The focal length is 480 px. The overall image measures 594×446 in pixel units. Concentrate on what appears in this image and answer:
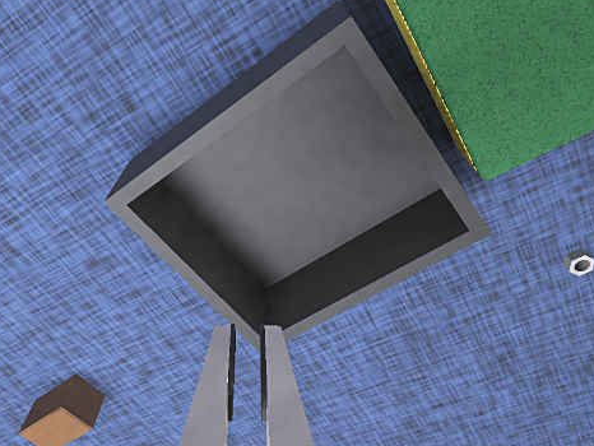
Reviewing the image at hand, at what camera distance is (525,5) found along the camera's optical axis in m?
0.188

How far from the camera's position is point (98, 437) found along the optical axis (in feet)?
1.242

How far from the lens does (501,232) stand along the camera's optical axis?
28.7 centimetres

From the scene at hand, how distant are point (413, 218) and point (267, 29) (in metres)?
0.123

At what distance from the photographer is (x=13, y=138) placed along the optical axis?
0.242 meters

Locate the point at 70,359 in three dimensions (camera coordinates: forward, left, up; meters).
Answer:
(0.332, 0.160, -0.097)

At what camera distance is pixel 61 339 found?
32.2 centimetres

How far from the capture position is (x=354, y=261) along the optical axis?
265 millimetres

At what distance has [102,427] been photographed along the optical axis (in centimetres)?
37.2

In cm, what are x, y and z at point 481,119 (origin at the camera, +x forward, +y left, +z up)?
(21.2, -7.9, 4.5)

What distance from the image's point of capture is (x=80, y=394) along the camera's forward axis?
1.092ft

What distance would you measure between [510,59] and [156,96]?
162mm

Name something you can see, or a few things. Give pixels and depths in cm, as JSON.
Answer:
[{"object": "nut", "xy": [580, 266], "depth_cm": 29.8}, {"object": "block", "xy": [63, 414], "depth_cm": 31.7}, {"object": "sponge", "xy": [510, 29], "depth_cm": 19.3}, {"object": "tray", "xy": [298, 186], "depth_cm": 26.2}]
